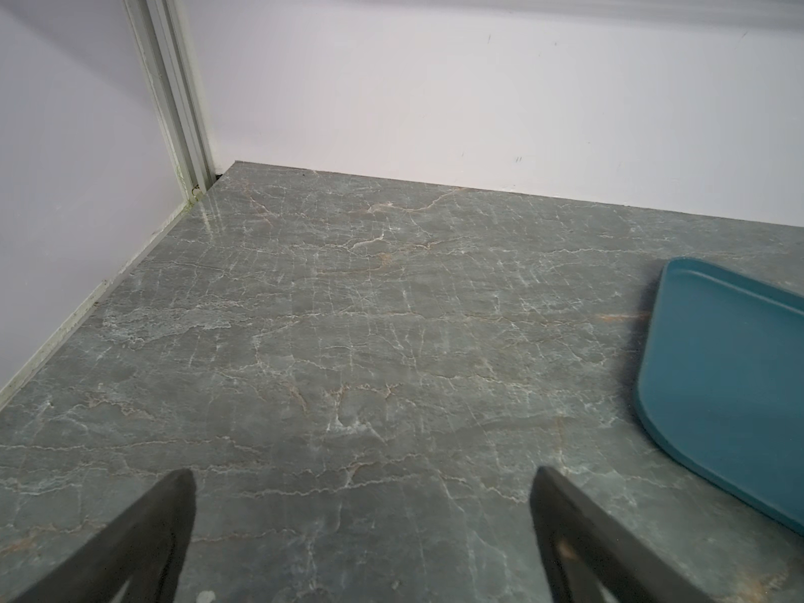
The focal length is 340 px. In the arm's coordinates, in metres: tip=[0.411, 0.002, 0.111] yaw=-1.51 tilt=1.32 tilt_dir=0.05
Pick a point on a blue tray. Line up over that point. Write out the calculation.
Blue tray: pixel (734, 388)
Spot straight below the gripper: (347, 576)
Error right in the picture ≈ 0.260 m
Error up in the picture ≈ 0.094 m
Picture right, in the arm's axes = (cos(yaw), sin(yaw)) = (cos(-1.51), sin(-1.51)) = (0.061, -0.998)
Picture up, in the arm's axes = (-sin(yaw), cos(yaw)) = (0.998, 0.061)
Move = error right × picture right + error up × picture up = 0.260 × (0.061, -0.998) + 0.094 × (0.998, 0.061) = (0.110, -0.254) m
Goal = tip + move = (0.411, 0.002) + (0.110, -0.254) = (0.521, -0.252) m
Distance to move = √(0.110² + (-0.254)²) = 0.277 m
Lined up already (within 0.02 m)? 0.277 ≥ 0.02, so no
